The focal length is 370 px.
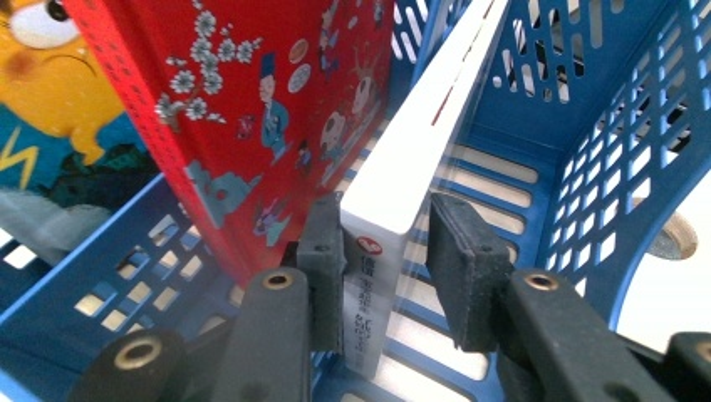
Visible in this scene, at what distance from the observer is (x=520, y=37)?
21.6 centimetres

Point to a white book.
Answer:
(394, 176)

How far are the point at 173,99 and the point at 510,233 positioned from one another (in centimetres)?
20.2

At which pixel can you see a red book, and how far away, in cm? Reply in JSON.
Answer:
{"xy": [252, 108], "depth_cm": 13.6}

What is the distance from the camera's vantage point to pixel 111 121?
0.18 meters

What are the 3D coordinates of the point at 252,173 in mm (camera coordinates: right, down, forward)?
(-42, -12, 152)

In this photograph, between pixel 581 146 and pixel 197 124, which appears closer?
pixel 197 124

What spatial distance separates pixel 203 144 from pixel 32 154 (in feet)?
0.33

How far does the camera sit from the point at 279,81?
145 mm

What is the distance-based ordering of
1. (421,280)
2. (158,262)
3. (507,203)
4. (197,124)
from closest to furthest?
(197,124) < (158,262) < (421,280) < (507,203)

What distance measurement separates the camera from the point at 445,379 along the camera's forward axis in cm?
17.9

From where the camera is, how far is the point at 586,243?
6.05 inches

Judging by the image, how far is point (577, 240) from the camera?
16.3cm

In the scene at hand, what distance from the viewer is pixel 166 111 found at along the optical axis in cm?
10.2

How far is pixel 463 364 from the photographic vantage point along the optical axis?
0.608ft

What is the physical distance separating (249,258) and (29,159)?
0.10 metres

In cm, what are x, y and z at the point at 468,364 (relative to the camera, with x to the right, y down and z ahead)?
(5.9, 8.3, 18.5)

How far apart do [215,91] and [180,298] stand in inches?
4.62

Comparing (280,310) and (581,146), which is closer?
(280,310)
